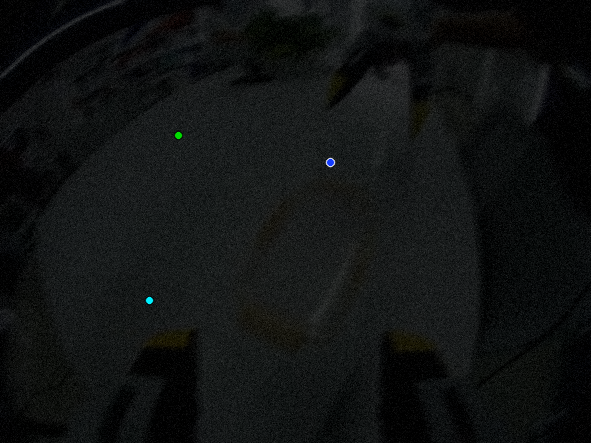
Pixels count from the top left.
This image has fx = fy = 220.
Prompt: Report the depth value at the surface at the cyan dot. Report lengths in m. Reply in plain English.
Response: 0.191 m, roughly.

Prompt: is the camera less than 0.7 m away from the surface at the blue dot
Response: Yes

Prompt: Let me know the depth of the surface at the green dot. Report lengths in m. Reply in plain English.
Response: I'd say 0.444 m.

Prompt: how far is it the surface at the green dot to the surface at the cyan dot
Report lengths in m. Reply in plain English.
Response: It's about 0.415 m.

